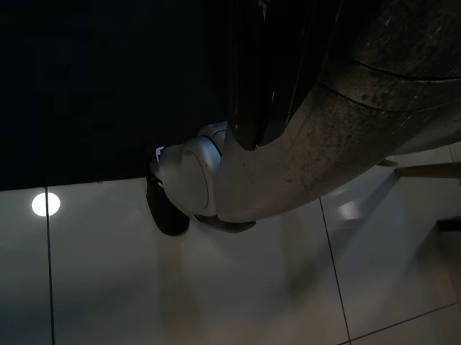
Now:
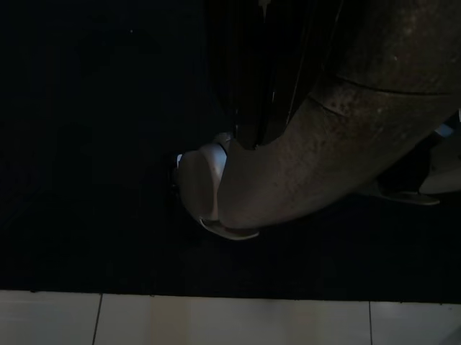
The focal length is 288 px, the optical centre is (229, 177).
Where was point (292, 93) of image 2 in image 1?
on the gripper
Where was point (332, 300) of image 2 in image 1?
hidden
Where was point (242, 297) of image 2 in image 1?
hidden
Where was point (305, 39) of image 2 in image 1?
on the gripper
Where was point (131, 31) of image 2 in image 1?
out of view
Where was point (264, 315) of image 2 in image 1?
hidden
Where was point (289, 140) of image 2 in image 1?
moved
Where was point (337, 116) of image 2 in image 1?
on the gripper
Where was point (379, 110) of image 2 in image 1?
on the gripper
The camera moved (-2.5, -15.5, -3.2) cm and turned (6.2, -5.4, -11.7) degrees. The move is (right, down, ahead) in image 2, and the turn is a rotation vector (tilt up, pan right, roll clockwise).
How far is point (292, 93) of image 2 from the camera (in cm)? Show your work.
Same point in image 1: it moves with the camera, so can't triangulate
Estimated depth ≈ 7.8 cm
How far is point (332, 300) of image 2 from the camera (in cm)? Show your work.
Same point in image 1: hidden, so can't triangulate
Estimated depth ≈ 66.4 cm
